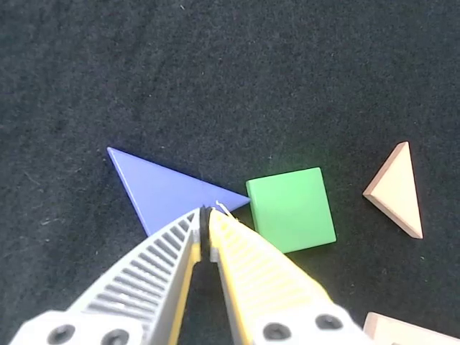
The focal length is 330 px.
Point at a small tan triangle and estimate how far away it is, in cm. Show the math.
Location: (399, 191)
Edge pixels: (365, 197), (415, 189)
Apparent span = √((415 − 365)² + (197 − 189)²) = 51 px
Actual span ≈ 2.5 cm
Distance = focal length × actual span / apparent span = 330 × 2.5 / 51 = 16.2 cm
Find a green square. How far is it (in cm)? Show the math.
Location: (291, 209)
Edge pixels: (283, 173), (299, 250)
Apparent span = √((299 − 283)² + (250 − 173)²) = 79 px
Actual span ≈ 3.5 cm
Distance = focal length × actual span / apparent span = 330 × 3.5 / 79 = 14.6 cm
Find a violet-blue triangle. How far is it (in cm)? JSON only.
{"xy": [162, 191], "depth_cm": 14.0}
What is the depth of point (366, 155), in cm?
16.7
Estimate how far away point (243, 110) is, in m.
0.159
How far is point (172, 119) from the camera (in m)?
0.152
